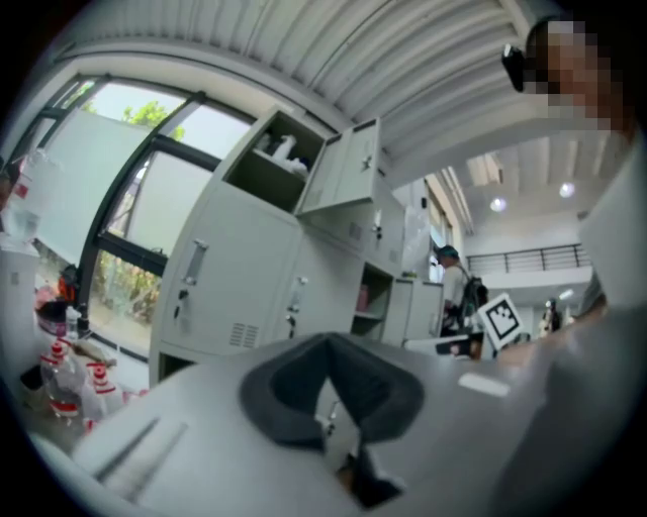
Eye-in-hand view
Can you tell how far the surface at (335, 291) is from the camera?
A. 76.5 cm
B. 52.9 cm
B
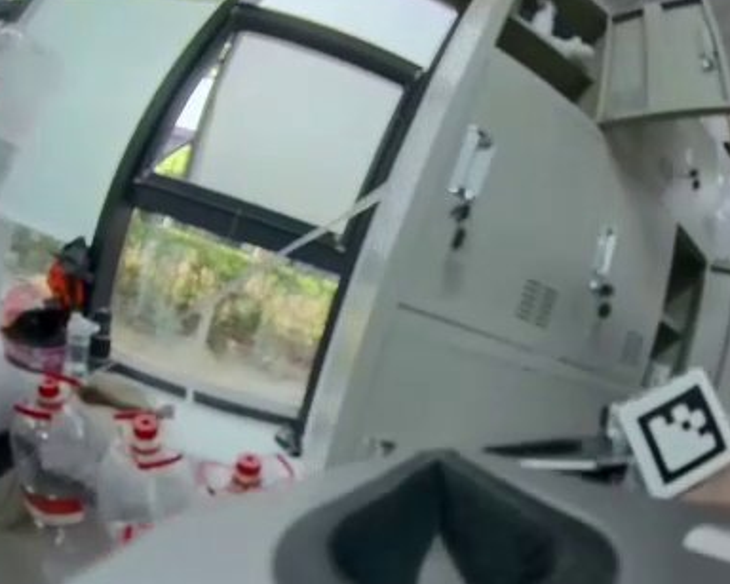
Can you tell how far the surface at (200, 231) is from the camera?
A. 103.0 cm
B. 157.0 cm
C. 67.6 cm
A
